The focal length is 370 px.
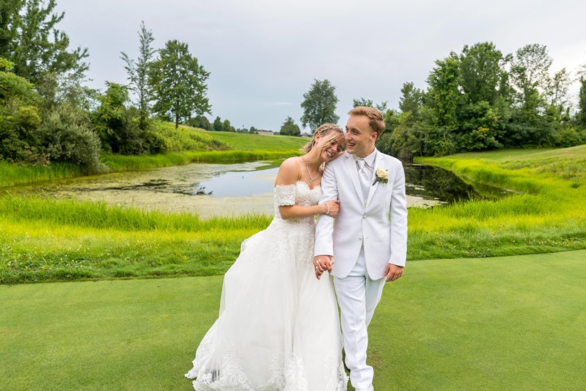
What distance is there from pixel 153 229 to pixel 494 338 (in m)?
7.53

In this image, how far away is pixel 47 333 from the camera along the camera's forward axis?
3199 millimetres

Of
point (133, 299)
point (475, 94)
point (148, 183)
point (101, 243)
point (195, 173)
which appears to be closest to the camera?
point (133, 299)

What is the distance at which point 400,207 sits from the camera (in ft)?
8.36

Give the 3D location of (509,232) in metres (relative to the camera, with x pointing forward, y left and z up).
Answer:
(7.18, -4.27, -0.73)

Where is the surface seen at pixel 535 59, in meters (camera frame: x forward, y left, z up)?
(49.80, -32.84, 18.36)

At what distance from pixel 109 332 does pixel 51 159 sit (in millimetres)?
18951

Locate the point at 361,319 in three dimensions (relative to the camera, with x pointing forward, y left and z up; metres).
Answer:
(2.50, -0.47, -0.85)

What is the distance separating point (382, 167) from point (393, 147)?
1791 inches

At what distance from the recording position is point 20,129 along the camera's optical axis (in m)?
17.5

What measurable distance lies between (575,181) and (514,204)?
660 cm

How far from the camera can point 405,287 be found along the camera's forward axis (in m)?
4.28

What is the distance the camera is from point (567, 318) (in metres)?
3.43

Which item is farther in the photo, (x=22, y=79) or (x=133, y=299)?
(x=22, y=79)

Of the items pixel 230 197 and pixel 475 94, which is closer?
pixel 230 197

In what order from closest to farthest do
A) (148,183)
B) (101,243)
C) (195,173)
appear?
(101,243), (148,183), (195,173)

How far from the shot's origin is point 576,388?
2.45 m

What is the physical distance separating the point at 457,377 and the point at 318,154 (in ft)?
6.13

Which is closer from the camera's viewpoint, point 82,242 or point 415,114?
point 82,242

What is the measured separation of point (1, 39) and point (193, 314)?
28.3 m

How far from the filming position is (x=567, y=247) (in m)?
6.15

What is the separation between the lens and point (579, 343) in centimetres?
299

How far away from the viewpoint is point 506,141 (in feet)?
129
